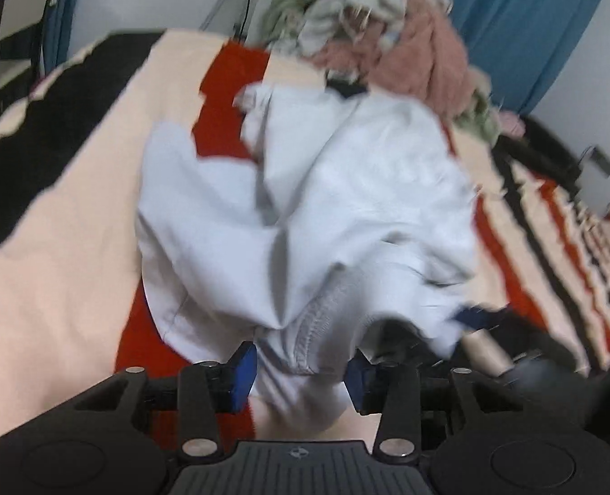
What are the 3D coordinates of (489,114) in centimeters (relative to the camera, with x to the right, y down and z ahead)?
(83.0, -61.7, 126.8)

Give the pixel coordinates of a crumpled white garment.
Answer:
(333, 208)

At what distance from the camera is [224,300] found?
0.510 ft

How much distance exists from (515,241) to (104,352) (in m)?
0.572

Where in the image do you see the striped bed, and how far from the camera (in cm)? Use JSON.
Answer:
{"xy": [53, 235], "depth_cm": 17.8}

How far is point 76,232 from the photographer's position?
19.0 centimetres

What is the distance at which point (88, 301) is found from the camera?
0.550ft

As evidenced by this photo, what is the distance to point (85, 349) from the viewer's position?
15.0cm

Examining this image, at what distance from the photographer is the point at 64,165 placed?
21.4 centimetres

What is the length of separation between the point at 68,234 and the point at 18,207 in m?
0.050

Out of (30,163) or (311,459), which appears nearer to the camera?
(311,459)

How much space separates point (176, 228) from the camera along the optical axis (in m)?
0.163

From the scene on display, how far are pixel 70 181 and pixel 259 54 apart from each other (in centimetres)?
43.4

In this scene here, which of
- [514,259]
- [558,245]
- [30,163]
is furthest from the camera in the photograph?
[558,245]

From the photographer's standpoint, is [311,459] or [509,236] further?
[509,236]

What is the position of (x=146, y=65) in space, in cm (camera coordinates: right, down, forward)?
(-20.7, -24.5, 36.1)

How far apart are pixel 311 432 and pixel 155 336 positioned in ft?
0.339

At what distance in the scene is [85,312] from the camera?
0.162m

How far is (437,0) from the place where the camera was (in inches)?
39.26
